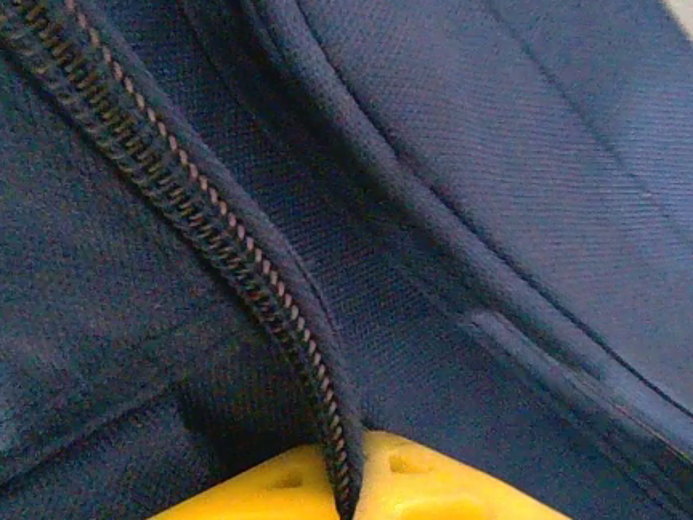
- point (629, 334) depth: 106 millimetres.
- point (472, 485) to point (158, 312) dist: 46 millimetres.
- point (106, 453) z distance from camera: 87 millimetres.
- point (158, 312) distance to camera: 86 millimetres.
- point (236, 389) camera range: 92 millimetres.
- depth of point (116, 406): 86 millimetres.
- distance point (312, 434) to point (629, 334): 55 millimetres.
